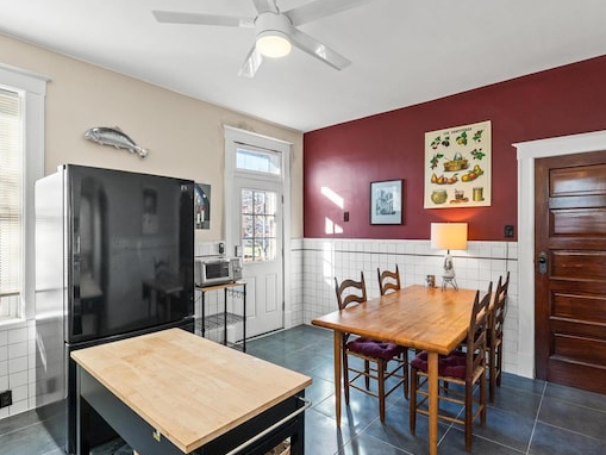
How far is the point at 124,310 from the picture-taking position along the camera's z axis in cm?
221

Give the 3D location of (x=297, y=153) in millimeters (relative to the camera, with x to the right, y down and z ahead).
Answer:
(-76, -1047, 4856)

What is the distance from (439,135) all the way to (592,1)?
162 centimetres

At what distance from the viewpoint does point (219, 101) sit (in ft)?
12.4

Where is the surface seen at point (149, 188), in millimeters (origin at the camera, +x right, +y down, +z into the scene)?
(-1027, -259, 2342)

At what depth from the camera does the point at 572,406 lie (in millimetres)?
2539

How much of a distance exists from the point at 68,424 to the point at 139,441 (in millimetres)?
1302

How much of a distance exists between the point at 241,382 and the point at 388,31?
7.95 ft

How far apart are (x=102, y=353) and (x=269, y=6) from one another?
1878mm

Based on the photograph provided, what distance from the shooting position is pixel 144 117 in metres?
3.29

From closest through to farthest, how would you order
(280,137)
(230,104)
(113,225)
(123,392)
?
(123,392) → (113,225) → (230,104) → (280,137)

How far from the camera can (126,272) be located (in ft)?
7.30

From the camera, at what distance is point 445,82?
325cm

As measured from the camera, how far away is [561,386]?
2.87 meters

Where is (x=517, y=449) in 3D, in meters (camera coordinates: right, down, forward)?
(1.32, 1.36, 2.05)

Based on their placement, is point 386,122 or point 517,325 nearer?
point 517,325

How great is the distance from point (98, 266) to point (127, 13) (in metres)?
1.63

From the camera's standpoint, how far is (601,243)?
2.72 m

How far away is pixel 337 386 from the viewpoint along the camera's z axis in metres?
2.29

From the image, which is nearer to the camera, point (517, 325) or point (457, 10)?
point (457, 10)

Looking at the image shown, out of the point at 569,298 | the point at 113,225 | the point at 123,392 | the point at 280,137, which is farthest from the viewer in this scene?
the point at 280,137

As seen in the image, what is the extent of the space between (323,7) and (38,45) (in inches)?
91.7

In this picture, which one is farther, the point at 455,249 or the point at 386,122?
the point at 386,122
